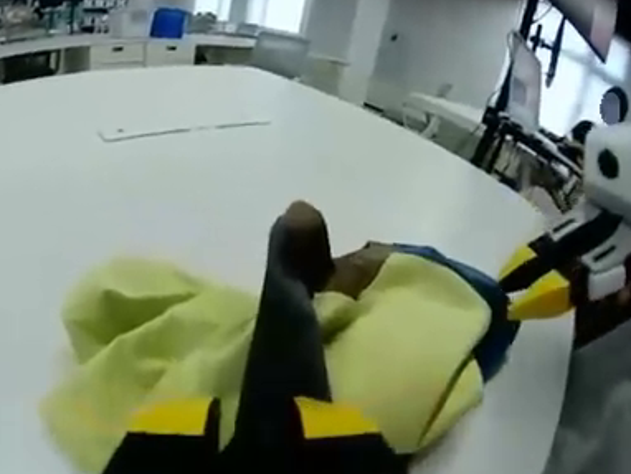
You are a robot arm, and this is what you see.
I'd like to know the distance between the garment seen at (x=367, y=346) and the spot at pixel (x=9, y=410). A rough figure will do.
195 millimeters
Report the depth value at the garment seen at (x=367, y=346). A rough figure will do.
166 millimeters
Estimate, in the real 3D scene, the distance from the spot at pixel (x=217, y=387) to the thin pale strip seen at (x=177, y=129). A rough figure will do.
450 millimeters
